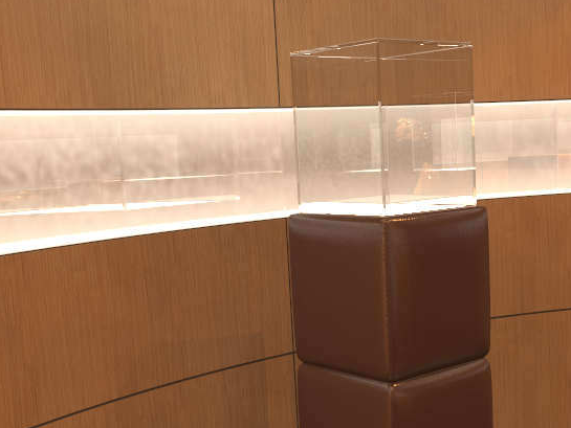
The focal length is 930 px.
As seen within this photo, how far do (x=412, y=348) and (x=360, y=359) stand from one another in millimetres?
160

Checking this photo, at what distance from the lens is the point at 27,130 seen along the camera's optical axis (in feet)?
9.00

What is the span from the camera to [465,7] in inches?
151

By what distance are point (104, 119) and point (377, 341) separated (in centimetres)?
110

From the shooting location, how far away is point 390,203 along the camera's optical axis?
8.78ft

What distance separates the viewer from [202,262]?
324cm

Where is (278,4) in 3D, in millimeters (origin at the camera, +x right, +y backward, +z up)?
(-24, -3428, 752)

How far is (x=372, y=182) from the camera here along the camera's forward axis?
269cm

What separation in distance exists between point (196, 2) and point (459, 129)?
39.8 inches

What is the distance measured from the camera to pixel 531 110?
13.0 feet

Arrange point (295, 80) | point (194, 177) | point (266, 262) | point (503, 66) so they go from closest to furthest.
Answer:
point (295, 80), point (194, 177), point (266, 262), point (503, 66)

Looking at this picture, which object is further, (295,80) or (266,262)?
(266,262)

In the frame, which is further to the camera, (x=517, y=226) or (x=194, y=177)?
(x=517, y=226)

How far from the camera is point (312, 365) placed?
9.75 ft

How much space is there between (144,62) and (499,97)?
62.4 inches

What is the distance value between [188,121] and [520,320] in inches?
69.0

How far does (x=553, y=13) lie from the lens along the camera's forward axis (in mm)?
3944

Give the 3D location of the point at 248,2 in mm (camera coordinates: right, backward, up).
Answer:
(-126, -3353, 741)

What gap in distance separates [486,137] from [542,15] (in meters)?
0.57

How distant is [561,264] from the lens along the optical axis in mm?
4030

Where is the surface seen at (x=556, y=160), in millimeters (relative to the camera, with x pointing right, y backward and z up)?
(1176, -3996, 232)

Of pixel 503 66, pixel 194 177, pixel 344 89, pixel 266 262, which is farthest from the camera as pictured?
pixel 503 66

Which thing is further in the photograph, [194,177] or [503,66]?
[503,66]
